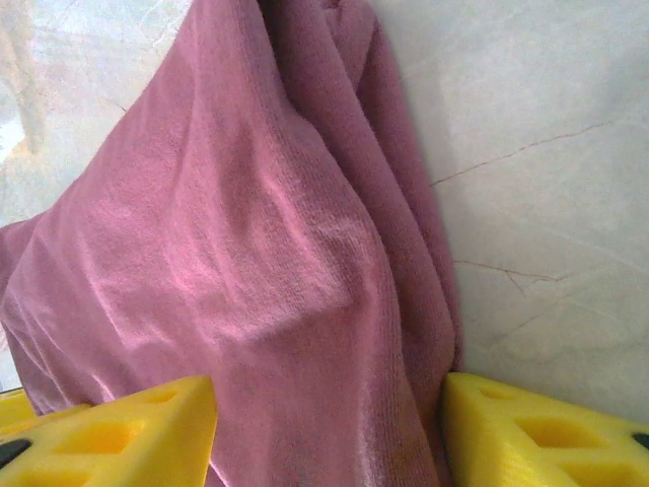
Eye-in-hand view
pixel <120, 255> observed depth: 5.2 in.
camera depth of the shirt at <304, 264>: 3.3 in.
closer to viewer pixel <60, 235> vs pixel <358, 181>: Pixel <358, 181>.
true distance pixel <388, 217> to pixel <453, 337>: 1.2 in.
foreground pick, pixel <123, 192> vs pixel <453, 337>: Pixel <453, 337>.
